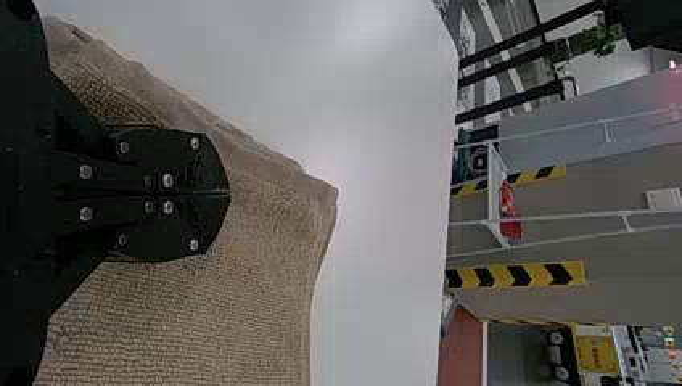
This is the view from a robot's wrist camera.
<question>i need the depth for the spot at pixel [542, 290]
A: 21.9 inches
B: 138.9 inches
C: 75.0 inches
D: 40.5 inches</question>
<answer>C</answer>
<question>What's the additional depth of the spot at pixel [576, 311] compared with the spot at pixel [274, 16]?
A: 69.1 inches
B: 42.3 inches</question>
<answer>A</answer>
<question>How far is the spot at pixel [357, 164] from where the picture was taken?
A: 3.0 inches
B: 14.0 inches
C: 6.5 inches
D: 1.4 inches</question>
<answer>B</answer>
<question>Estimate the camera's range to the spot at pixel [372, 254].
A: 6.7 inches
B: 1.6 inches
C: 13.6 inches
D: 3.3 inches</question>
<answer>C</answer>
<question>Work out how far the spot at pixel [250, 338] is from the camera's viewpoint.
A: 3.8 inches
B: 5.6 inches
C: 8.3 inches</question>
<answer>C</answer>
